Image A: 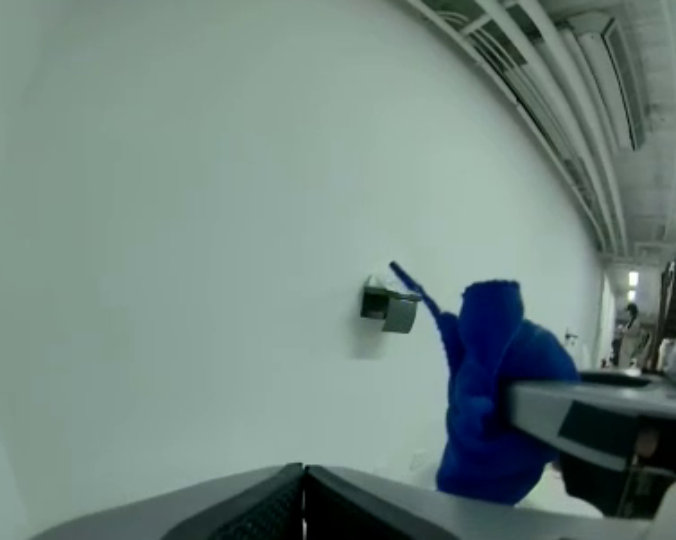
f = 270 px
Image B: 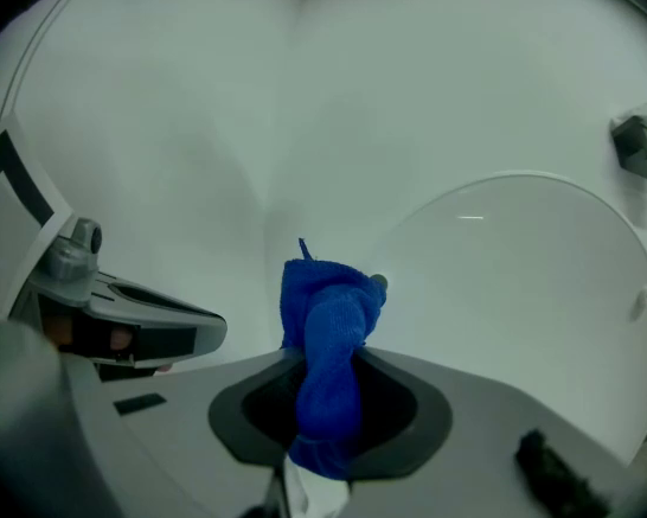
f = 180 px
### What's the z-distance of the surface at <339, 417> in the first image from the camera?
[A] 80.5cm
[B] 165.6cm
[A] 80.5cm

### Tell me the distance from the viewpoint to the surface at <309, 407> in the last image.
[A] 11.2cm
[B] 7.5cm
[B] 7.5cm

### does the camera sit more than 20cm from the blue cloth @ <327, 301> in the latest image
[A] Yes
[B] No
[B] No

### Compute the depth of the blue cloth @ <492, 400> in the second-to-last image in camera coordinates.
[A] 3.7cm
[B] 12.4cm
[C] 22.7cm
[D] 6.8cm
[B] 12.4cm

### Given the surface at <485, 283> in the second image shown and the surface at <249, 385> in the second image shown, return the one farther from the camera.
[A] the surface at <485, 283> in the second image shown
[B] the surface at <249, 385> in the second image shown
[A] the surface at <485, 283> in the second image shown

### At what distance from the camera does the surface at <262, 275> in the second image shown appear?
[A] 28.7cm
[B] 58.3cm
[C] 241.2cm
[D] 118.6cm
[B] 58.3cm

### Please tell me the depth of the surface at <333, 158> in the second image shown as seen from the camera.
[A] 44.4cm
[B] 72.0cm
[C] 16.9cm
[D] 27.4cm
[A] 44.4cm

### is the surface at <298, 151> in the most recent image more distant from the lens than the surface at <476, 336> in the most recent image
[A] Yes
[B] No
[A] Yes

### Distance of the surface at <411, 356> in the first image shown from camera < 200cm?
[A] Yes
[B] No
[A] Yes

